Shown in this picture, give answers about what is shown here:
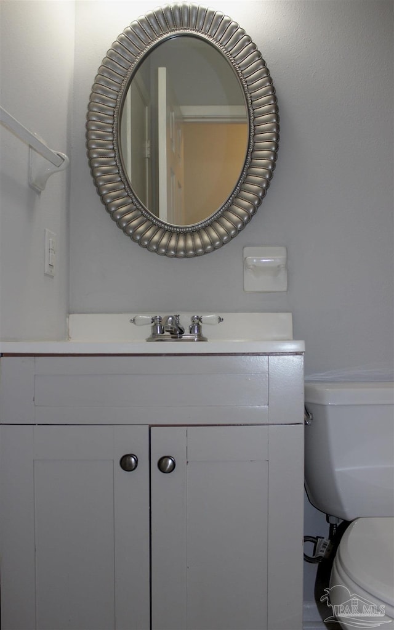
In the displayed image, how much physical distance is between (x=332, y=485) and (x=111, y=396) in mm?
598

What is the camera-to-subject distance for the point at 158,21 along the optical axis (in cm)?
158

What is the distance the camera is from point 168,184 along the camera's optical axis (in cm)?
157

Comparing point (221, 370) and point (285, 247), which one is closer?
point (221, 370)

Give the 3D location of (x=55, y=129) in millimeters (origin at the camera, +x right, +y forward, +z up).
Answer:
(-392, 1509, 515)

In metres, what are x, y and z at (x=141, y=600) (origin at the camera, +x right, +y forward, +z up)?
(-0.11, 1.10, -0.58)

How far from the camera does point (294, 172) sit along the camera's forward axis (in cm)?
161

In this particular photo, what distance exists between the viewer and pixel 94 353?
1108 millimetres

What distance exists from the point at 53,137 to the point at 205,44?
52 centimetres

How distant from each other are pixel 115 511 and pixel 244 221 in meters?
0.87

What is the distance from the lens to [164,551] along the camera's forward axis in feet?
3.59

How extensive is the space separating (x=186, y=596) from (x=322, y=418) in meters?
0.51

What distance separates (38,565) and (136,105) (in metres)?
1.23

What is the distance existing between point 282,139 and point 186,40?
397 millimetres

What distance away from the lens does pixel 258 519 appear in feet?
3.59

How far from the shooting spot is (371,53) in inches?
63.4

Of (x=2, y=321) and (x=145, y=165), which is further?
(x=145, y=165)

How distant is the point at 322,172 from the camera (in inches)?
63.2

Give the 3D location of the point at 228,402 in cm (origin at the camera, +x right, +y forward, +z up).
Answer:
(6, 111, -18)

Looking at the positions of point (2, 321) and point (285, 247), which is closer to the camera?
point (2, 321)

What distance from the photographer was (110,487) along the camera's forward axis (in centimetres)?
110
